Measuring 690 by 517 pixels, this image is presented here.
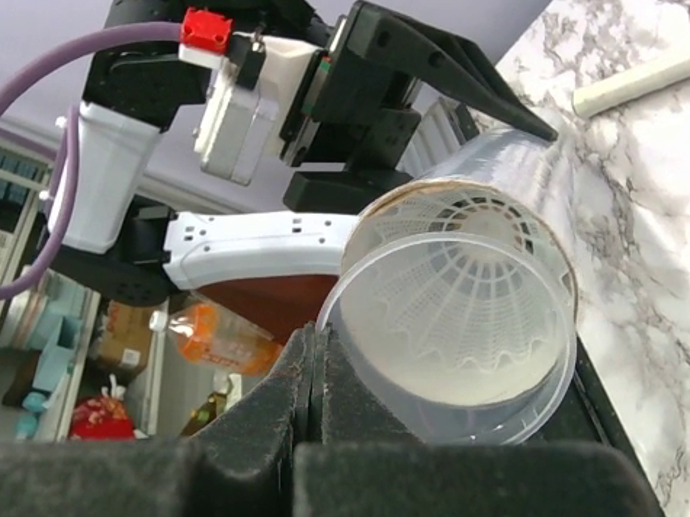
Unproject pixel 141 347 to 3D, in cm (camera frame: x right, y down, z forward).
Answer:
(-83.0, 36.5, 231.5)

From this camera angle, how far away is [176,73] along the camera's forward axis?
1.118 feet

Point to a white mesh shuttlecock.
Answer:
[455, 304]

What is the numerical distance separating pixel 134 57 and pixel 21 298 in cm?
215.0

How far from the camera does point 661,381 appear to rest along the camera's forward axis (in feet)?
1.340

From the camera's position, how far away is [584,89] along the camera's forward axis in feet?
1.723

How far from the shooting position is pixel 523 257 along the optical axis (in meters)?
0.175

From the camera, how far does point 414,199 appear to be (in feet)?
0.553

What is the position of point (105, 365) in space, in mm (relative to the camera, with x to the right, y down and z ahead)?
(-940, 418, 2218)

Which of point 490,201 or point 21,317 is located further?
point 21,317

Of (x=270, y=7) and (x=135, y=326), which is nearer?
(x=270, y=7)

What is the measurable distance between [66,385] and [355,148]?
6.973ft

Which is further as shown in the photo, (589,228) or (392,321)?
(589,228)

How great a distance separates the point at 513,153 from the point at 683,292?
234 millimetres

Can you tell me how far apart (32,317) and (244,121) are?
223.6cm

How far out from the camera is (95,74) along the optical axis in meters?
0.347

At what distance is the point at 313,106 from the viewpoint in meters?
0.284

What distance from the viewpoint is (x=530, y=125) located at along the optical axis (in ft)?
0.981
